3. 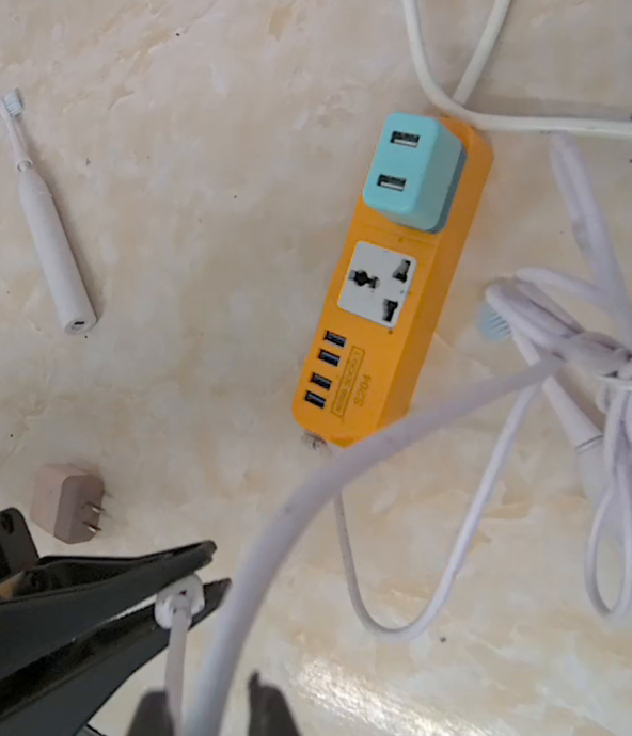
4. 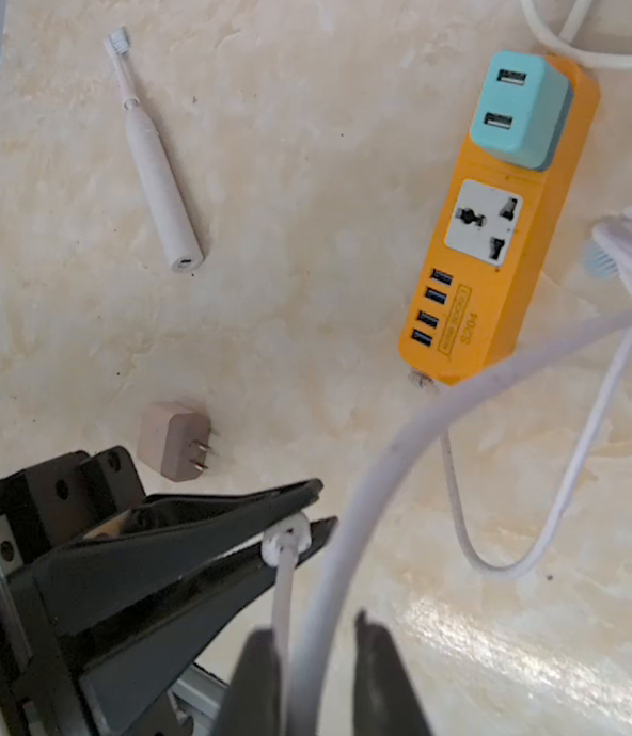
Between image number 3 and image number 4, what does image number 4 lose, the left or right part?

Right.

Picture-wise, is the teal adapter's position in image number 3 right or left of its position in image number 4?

Left.

